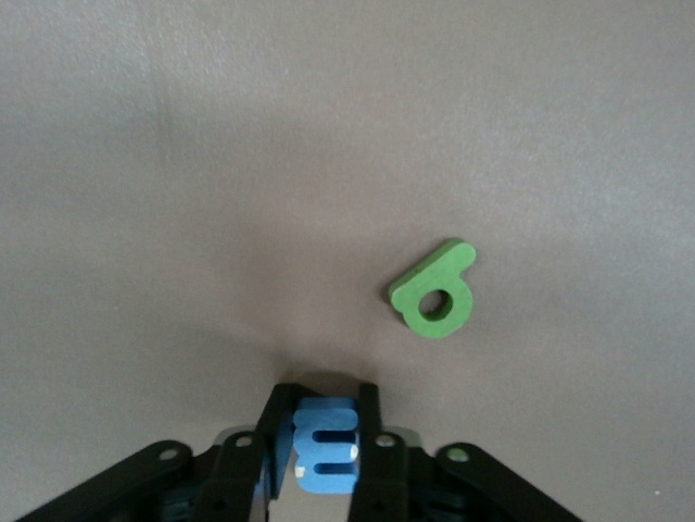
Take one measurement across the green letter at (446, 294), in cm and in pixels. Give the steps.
True span ≈ 2.5 cm
Edge pixels: (421, 261), (466, 320)
Span in the image = √((466 - 421)² + (320 - 261)²) = 74 px
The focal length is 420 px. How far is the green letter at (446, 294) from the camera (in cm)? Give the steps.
Depth = focal length × true span / span in the image = 420 × 2.5 / 74 = 14.2 cm
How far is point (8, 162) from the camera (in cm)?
13.9
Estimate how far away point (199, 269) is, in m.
0.146
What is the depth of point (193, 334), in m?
0.151
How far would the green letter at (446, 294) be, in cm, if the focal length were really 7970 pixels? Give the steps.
Depth = focal length × true span / span in the image = 7970 × 2.5 / 74 = 269.3 cm
